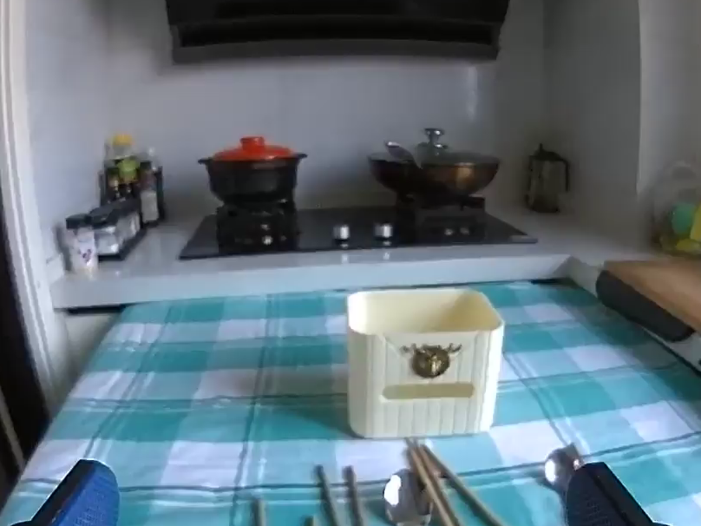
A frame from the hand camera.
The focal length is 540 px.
1. is the cream ribbed utensil box seen at column 422, row 351 over 330 millimetres wide
(A) No (B) Yes
(A)
2. Can you tell me which is farther away, the orange lid seen at column 254, row 147 or the metal spoon seen at column 409, row 508?
(A) the metal spoon (B) the orange lid
(B)
3. Which is nearer in depth, the cream ribbed utensil box seen at column 422, row 351 or the black gas hob seen at column 239, row 230?
(A) the cream ribbed utensil box (B) the black gas hob
(A)
